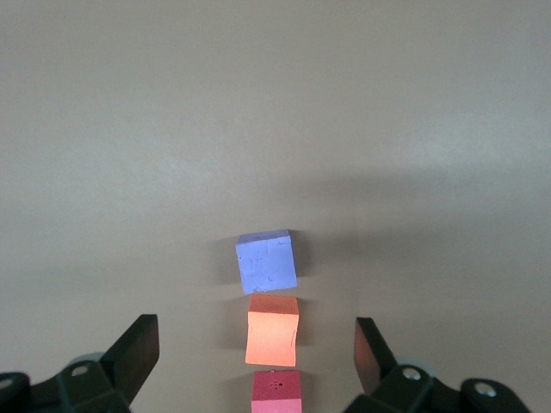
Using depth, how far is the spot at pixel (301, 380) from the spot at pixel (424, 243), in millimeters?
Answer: 247 millimeters.
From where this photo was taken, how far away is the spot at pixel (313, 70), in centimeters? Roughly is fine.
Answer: 41 centimeters.
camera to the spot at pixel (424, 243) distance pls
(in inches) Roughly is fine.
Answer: 17 inches.
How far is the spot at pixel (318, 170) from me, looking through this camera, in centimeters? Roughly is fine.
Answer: 42 centimeters.
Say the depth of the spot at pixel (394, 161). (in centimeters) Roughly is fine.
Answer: 42 centimeters.
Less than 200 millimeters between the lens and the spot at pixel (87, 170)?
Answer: No.
